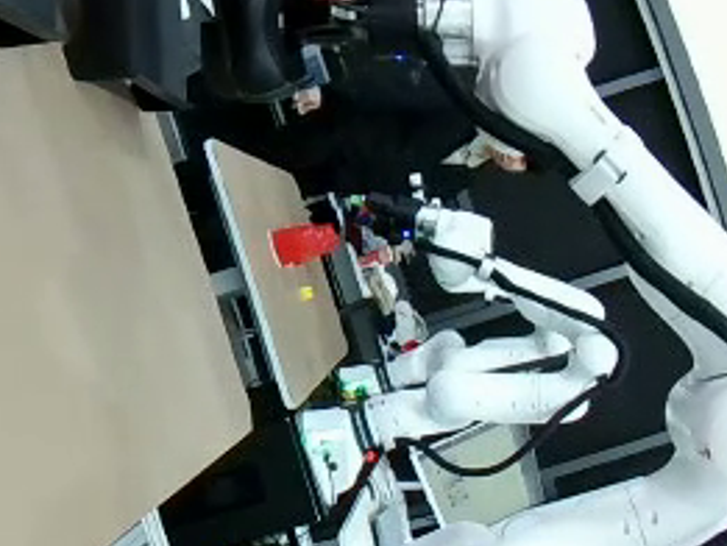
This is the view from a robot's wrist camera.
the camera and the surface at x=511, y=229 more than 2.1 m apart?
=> Yes
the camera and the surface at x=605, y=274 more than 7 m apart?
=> No
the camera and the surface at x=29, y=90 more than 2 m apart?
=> No
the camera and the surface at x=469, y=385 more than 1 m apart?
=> Yes
